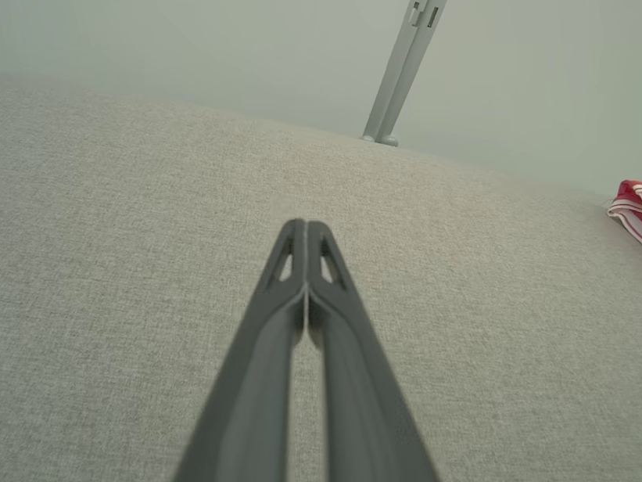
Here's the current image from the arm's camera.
What distance separates the surface at (319, 57) from the camera?
=> Roughly 66.3cm
I need to know: is the surface at (424, 270) nearer the camera than the surface at (450, 191) is? True or false?
=> True
The surface at (424, 270) and the surface at (319, 57): distance?
=> Roughly 52.2cm
Is the distance from the camera to the surface at (124, 434) smaller than the distance from the camera to the surface at (485, 163)? True or false?
=> True
What is the Euclidean distance between the surface at (251, 59) and the surface at (485, 163)?
=> Roughly 55.7cm
